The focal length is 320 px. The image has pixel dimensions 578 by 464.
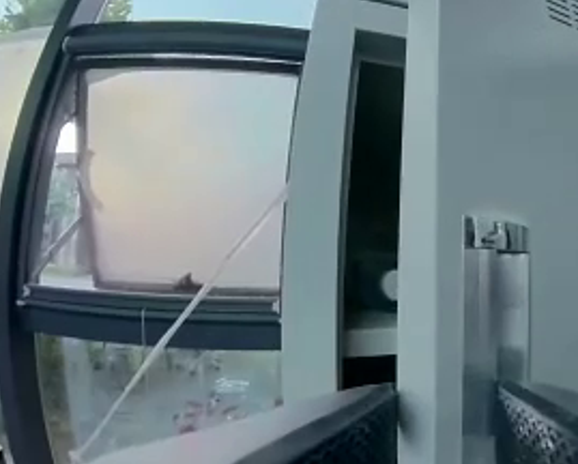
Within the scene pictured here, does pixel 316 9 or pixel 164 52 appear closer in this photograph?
pixel 316 9

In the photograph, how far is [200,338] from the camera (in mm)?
878

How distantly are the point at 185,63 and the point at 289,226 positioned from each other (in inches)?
44.08

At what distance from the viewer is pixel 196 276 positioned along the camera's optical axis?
115.1cm

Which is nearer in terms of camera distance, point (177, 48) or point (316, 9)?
point (316, 9)

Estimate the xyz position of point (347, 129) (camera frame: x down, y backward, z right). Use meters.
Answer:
(-0.064, -0.199, 0.033)

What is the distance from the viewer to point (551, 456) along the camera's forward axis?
0.051 metres

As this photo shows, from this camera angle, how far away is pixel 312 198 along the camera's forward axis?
194 millimetres

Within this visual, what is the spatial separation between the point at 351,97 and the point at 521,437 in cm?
20.3

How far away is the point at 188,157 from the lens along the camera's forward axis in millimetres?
1129

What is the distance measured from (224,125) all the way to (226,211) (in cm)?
27.7

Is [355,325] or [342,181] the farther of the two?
[355,325]

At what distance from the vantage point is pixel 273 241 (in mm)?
1060

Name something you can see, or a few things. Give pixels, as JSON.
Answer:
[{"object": "handle", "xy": [497, 308]}]

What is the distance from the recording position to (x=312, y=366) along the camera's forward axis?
7.22 inches

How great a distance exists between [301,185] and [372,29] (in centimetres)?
12.5

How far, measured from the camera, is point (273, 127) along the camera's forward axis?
109.4 centimetres

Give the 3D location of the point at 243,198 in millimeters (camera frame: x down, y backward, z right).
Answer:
(-106, -1114, -146)
